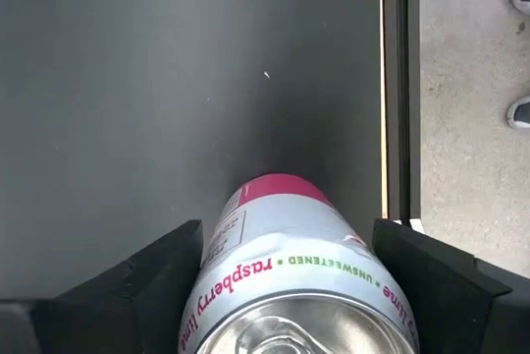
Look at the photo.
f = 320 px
- How far across, left or right, is the pink can located at 281,265 from the jaws? Tell me briefly.
- I'd say 0.5cm to the left.
